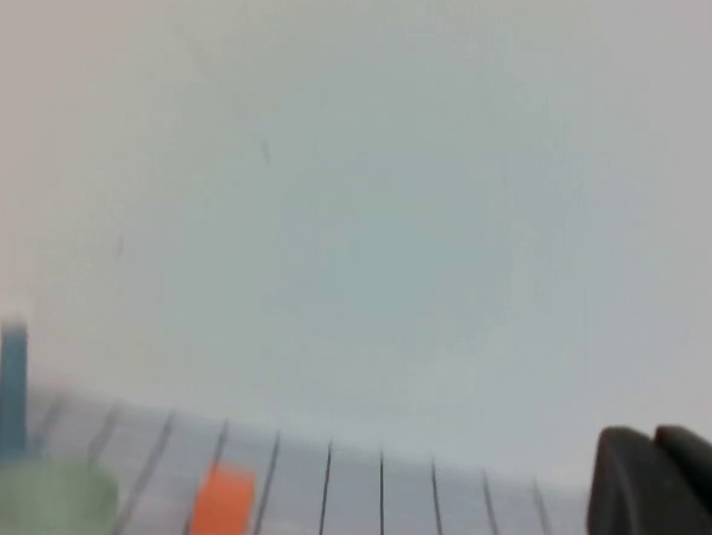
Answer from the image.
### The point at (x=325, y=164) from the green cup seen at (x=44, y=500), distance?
around 11.8 inches

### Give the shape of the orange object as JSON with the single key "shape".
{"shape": "rectangular"}

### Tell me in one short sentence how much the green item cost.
I can't tell its price from a photo.

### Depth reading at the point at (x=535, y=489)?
around 26.1 inches

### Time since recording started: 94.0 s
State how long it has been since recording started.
94.0 s

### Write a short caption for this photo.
Blurry colorful objects before a pale wall

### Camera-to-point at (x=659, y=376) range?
around 24.5 inches

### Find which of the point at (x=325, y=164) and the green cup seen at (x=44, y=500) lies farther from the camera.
the point at (x=325, y=164)

